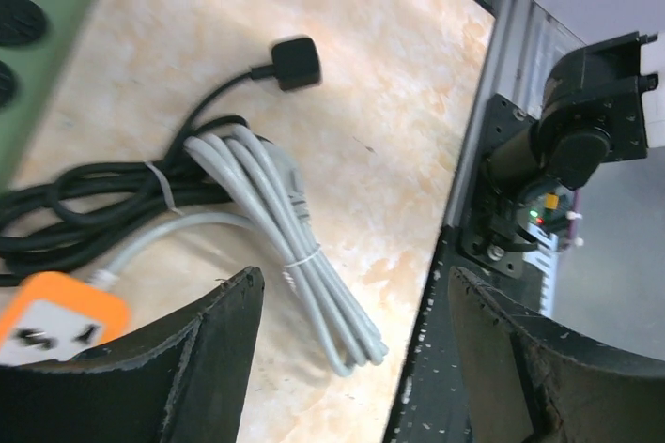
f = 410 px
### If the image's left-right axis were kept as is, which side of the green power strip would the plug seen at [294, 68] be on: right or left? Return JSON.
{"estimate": "right"}

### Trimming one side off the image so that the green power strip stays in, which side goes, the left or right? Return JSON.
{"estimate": "right"}

